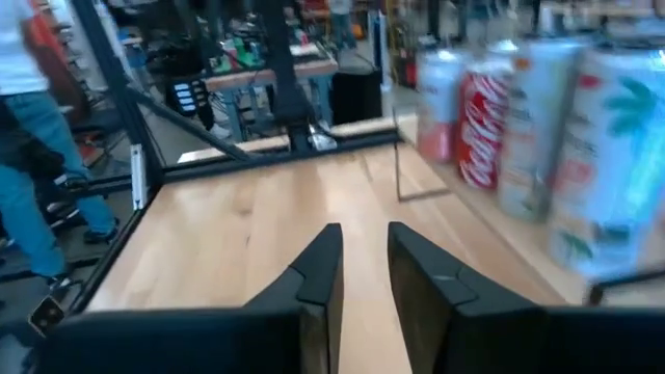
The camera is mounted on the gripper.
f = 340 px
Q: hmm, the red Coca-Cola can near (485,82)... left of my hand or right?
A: right
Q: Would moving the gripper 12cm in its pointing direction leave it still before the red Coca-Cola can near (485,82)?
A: Yes
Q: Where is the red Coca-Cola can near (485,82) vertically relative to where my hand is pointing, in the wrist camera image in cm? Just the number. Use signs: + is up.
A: 3.7
